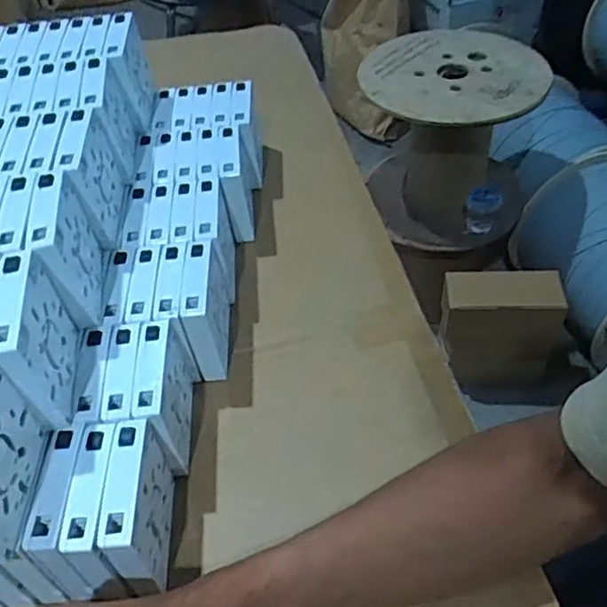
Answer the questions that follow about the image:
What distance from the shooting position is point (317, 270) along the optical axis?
62.2cm

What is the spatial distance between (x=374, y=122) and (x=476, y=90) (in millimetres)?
871

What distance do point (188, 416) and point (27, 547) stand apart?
16.5 centimetres

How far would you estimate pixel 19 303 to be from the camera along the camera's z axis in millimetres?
388

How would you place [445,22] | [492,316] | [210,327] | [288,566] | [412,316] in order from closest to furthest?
1. [288,566]
2. [210,327]
3. [412,316]
4. [492,316]
5. [445,22]

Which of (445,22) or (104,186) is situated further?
(445,22)

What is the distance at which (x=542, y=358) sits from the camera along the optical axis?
1.29 meters

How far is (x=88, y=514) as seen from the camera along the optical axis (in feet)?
1.24

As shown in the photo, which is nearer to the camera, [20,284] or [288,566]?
[288,566]

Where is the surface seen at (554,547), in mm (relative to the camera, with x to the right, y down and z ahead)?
(153, 150, 389)

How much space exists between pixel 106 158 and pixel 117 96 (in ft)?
0.27

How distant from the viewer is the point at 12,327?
14.61 inches

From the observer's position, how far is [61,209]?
1.502 feet

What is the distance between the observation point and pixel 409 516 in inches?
14.69

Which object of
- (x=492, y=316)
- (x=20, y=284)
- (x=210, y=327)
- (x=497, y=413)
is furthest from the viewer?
(x=497, y=413)

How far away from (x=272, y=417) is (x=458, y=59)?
948 mm

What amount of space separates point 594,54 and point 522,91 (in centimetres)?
76.6

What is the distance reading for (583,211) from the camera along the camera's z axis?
1.26 meters

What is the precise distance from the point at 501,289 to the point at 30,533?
98.5cm

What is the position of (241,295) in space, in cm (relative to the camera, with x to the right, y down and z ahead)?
(-5.9, -0.8, 60.6)

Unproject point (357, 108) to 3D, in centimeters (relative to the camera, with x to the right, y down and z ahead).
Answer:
(16.7, -60.5, 197.1)

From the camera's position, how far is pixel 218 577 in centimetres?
35.3

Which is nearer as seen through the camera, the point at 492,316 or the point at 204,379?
the point at 204,379
